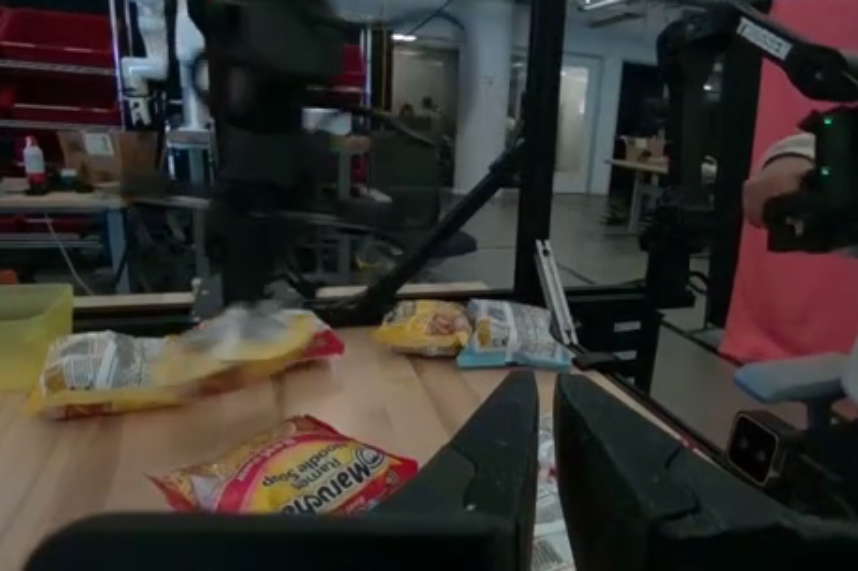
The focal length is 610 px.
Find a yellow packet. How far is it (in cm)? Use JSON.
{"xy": [426, 328], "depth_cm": 68.8}
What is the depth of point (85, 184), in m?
2.944
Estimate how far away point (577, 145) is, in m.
4.815
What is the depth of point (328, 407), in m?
0.561
